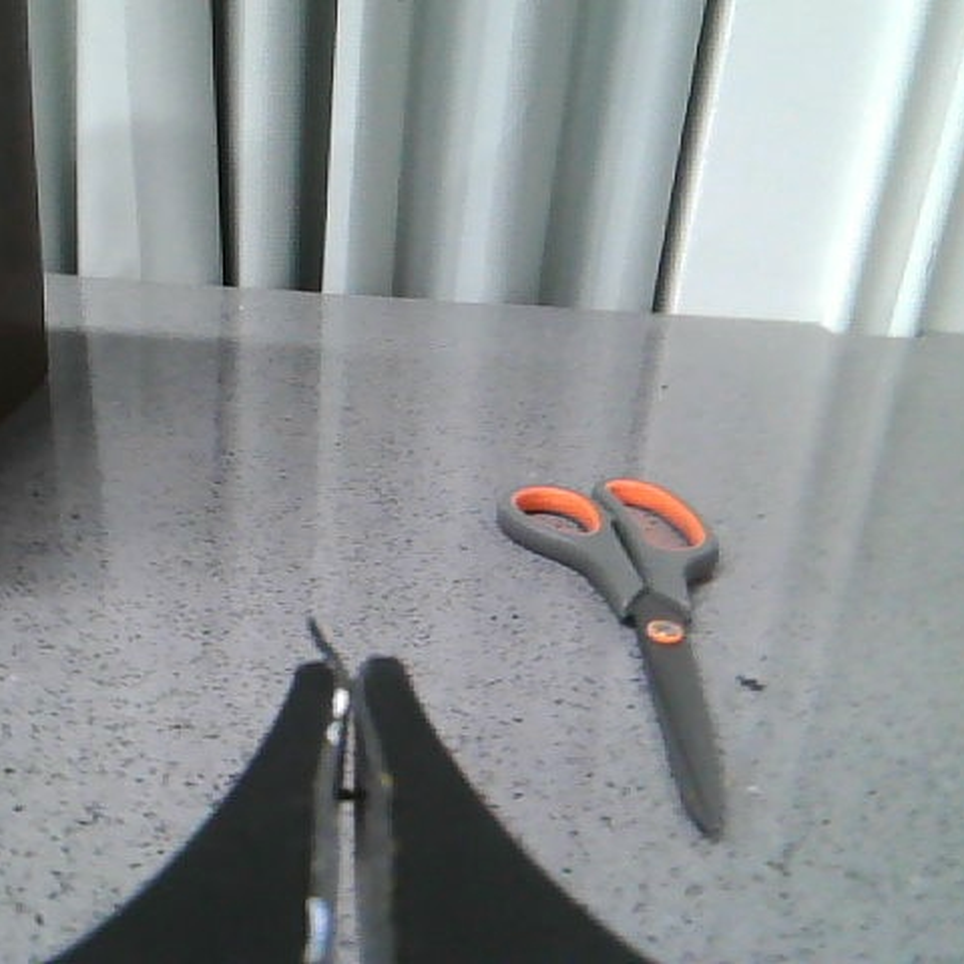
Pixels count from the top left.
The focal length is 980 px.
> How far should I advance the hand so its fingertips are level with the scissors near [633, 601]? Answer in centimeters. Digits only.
18.5
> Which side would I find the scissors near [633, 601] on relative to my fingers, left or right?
right
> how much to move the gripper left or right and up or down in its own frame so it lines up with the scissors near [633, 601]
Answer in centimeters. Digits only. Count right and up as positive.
9.3, -8.5
